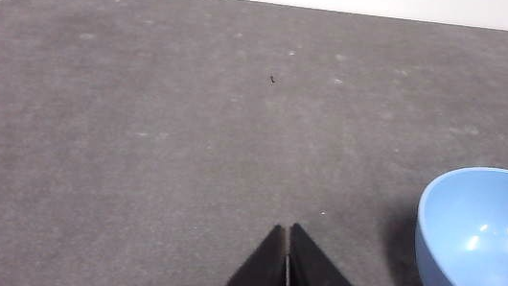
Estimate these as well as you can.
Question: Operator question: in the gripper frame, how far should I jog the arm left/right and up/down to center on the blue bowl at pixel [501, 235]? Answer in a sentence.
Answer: You'd move 5.5 inches right and 3.7 inches down.

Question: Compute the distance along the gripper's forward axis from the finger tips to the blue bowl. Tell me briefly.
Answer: Approx. 5.6 inches.

